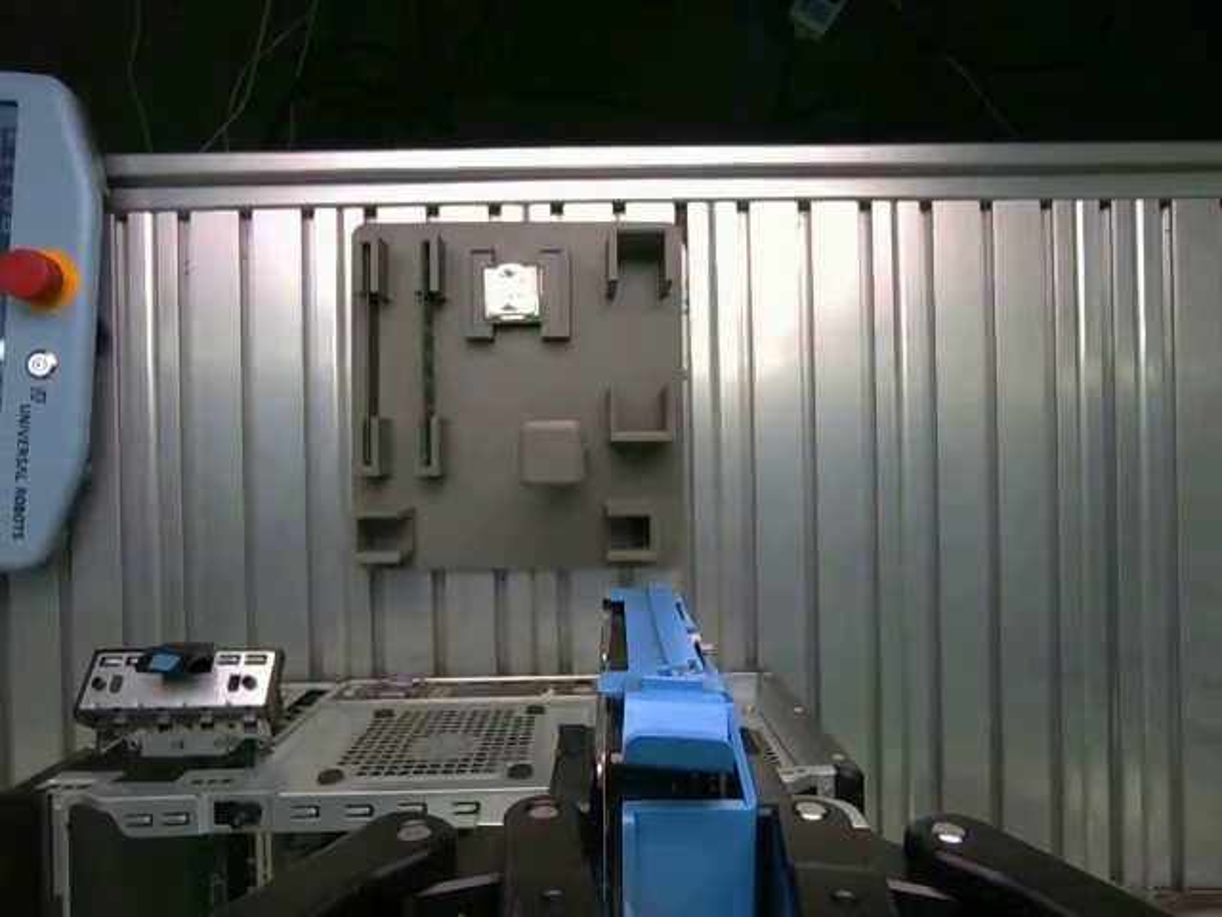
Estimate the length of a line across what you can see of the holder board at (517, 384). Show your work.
Real span ~ 21.5 cm
Opposite edges: (517, 224), (517, 570)
Apparent span = 570 - 224 = 346 px
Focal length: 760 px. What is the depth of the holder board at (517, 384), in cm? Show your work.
Distance from the camera = focal length * real span / apparent span = 760 * 21.5 / 346 = 47.2 cm
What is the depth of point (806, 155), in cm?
48.0
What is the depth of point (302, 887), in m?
0.092
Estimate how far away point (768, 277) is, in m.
0.481
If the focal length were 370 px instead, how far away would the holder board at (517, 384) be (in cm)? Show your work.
Distance from the camera = focal length * real span / apparent span = 370 * 21.5 / 346 = 23.0 cm
